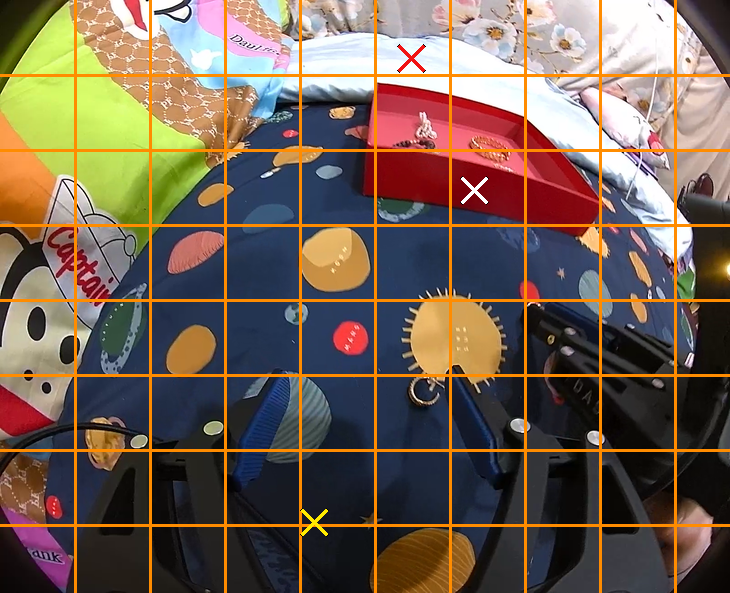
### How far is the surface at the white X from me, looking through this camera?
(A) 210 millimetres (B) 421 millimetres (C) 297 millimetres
(A)

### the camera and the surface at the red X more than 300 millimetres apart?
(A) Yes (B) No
(A)

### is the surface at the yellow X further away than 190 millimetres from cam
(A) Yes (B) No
(B)

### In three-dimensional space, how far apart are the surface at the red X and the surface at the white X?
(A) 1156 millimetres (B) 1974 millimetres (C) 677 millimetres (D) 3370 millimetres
(C)

